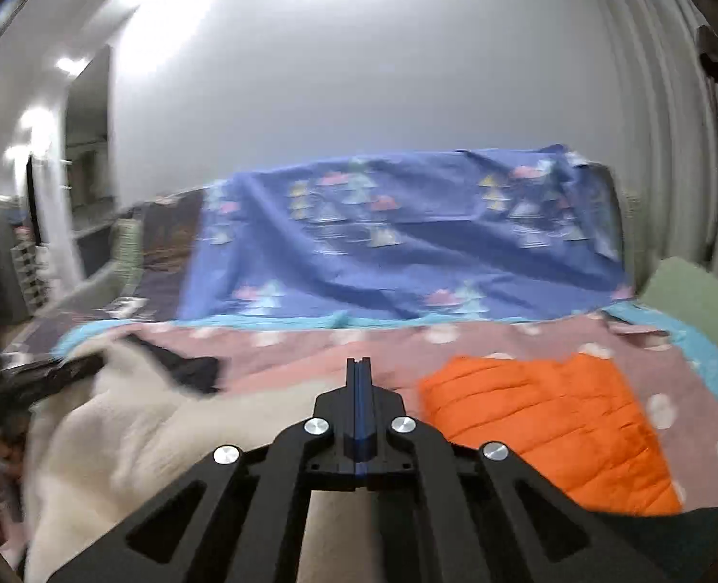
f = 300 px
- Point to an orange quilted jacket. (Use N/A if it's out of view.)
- (546, 426)
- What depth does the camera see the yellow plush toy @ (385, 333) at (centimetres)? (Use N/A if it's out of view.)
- N/A
